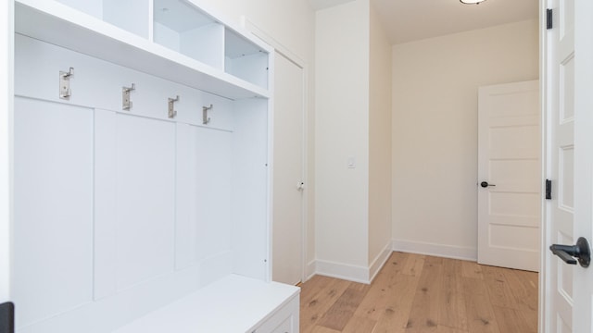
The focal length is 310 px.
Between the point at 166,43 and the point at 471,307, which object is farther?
the point at 471,307

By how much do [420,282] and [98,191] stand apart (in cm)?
283

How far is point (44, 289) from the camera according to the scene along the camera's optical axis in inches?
37.7

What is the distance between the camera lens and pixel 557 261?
1299 mm

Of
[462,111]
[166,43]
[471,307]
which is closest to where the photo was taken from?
[166,43]

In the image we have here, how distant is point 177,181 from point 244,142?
43cm

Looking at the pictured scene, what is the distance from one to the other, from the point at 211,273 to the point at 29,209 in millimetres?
868

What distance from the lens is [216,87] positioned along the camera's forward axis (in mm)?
1460

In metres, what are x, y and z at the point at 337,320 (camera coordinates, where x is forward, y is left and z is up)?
(2.21, -0.30, -1.11)

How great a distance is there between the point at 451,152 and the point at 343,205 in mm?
1728

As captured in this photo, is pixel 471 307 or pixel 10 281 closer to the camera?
pixel 10 281

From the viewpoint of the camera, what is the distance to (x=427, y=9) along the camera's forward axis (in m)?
3.18

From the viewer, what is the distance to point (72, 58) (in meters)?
1.00

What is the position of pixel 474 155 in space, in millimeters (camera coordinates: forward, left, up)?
(3666, -2139, 128)

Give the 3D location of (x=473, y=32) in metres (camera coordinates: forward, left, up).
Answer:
(3.66, -2.11, 1.60)

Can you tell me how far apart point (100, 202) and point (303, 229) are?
2015 mm

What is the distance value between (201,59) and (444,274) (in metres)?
3.09

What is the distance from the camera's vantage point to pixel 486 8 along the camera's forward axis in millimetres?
3162

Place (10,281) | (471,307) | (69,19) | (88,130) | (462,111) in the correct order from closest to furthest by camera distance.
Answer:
(10,281) < (69,19) < (88,130) < (471,307) < (462,111)

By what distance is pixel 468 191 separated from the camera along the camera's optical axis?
370cm

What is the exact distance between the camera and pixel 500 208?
3.42 m

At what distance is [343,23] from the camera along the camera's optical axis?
304cm

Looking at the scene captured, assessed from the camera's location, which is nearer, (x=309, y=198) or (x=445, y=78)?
(x=309, y=198)
